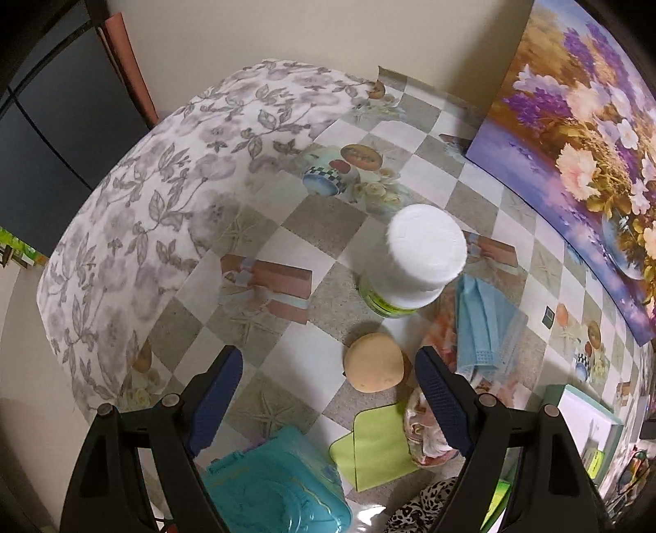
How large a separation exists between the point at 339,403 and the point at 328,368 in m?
0.032

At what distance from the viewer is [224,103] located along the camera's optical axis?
0.327m

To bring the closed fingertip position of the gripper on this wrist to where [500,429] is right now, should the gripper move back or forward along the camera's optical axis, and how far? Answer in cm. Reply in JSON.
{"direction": "back", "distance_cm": 7.8}

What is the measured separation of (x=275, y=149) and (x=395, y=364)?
0.918 feet

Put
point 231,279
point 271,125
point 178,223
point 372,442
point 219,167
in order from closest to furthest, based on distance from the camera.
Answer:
1. point 372,442
2. point 231,279
3. point 178,223
4. point 219,167
5. point 271,125

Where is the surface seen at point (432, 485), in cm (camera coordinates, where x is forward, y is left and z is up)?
(15.4, -9.4, -18.2)

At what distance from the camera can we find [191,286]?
0.746 feet

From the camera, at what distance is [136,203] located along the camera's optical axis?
0.863 feet

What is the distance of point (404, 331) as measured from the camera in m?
0.217

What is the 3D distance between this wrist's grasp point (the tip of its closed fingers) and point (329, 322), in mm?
89

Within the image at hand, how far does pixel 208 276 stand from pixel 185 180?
150 millimetres

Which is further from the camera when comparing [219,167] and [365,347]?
[219,167]

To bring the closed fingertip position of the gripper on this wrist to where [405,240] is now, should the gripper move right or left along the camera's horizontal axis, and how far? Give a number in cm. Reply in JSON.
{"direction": "right", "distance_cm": 4.3}

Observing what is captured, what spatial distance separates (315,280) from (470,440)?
19.0 centimetres

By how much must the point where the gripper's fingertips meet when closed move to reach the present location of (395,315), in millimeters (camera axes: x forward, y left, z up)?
(66, -56, 7)

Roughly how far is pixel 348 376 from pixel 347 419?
0.133 ft

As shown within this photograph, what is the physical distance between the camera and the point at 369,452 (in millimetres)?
182

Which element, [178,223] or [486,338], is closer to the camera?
[486,338]

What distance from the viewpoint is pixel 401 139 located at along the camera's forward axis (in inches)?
11.55

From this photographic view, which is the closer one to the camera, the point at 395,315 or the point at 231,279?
the point at 395,315

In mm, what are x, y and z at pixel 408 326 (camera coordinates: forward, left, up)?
(218, -75, -41)

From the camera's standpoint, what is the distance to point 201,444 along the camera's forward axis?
0.201 feet

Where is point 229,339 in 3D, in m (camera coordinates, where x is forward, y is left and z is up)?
(0.213, 0.089, -0.053)

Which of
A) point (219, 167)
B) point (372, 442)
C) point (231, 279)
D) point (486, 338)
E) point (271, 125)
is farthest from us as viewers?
point (271, 125)

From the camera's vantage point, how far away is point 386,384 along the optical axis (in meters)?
0.193

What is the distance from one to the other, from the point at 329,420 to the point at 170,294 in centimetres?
19.9

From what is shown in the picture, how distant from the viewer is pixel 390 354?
0.199 m
